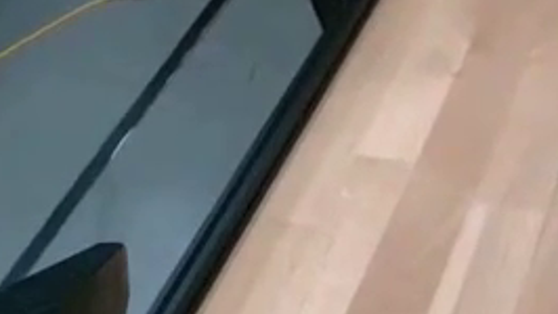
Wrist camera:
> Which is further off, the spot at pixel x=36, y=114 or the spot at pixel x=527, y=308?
the spot at pixel x=36, y=114
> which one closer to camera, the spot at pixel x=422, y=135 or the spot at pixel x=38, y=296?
the spot at pixel x=38, y=296
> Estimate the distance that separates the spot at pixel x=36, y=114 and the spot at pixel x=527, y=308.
92.5 inches
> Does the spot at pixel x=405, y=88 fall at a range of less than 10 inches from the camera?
no
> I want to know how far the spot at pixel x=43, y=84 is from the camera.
102.3 inches
